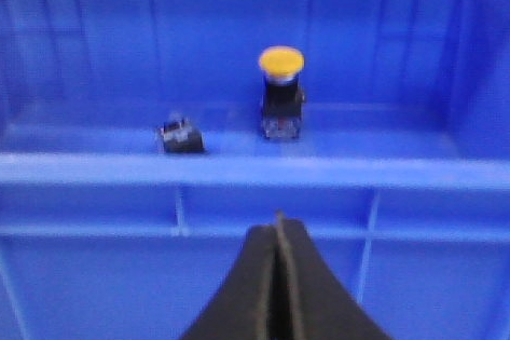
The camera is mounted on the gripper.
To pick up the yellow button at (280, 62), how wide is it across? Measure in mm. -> about 35 mm
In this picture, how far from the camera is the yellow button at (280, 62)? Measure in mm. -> about 414 mm
